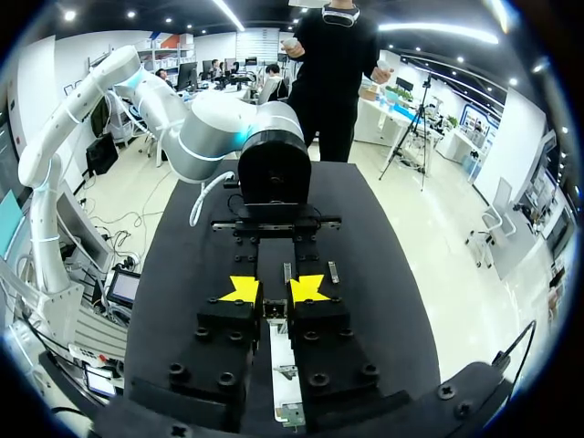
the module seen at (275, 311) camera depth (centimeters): 11.7
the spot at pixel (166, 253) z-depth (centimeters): 40.9
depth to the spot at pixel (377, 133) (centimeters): 269.0
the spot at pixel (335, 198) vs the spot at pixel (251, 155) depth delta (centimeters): 41.5
